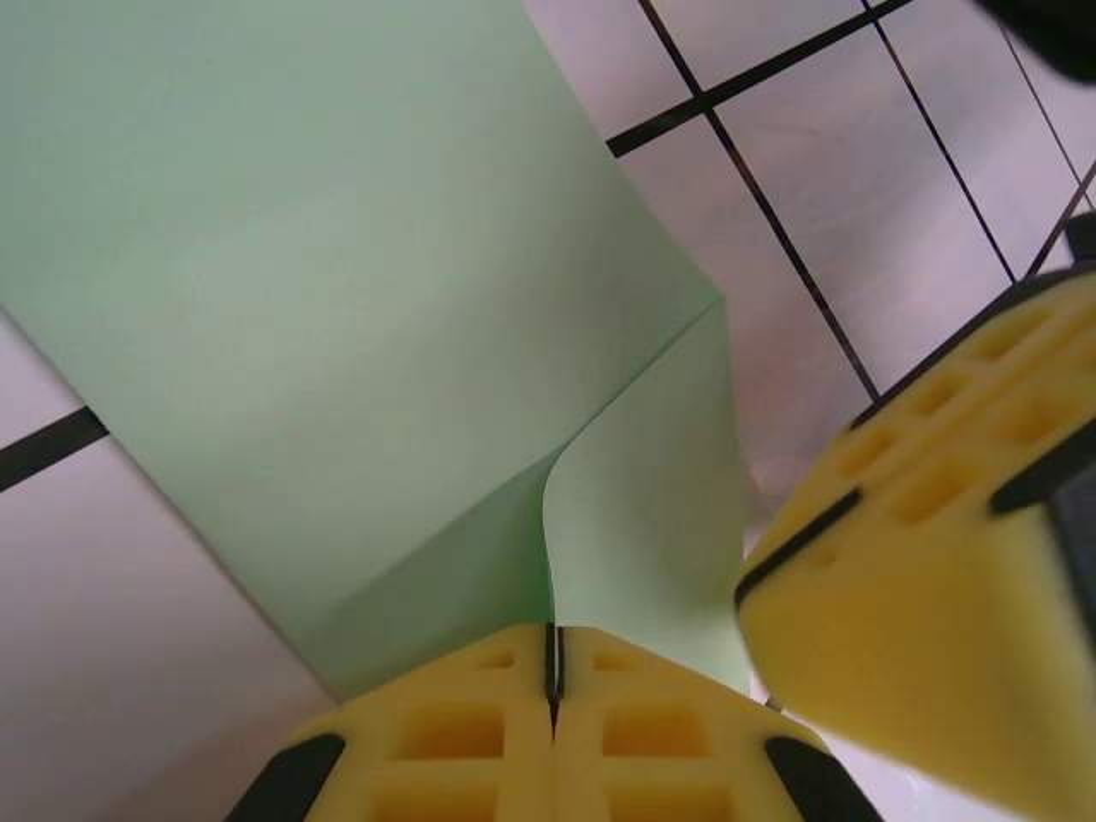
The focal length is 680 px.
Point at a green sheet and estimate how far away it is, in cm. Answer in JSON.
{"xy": [333, 249], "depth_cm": 9.6}
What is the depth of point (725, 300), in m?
0.139
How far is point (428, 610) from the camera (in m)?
0.092
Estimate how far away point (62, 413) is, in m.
0.075
